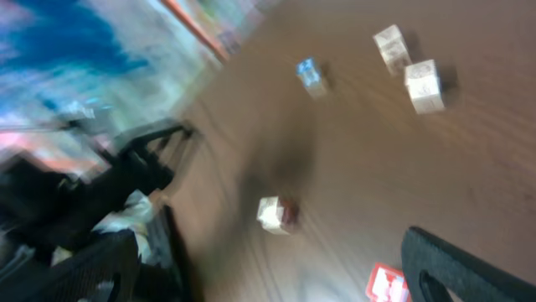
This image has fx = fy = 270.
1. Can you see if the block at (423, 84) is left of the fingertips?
No
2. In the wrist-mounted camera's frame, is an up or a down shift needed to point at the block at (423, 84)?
That's a move up.
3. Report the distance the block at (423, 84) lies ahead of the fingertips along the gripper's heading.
Something like 0.235 meters.
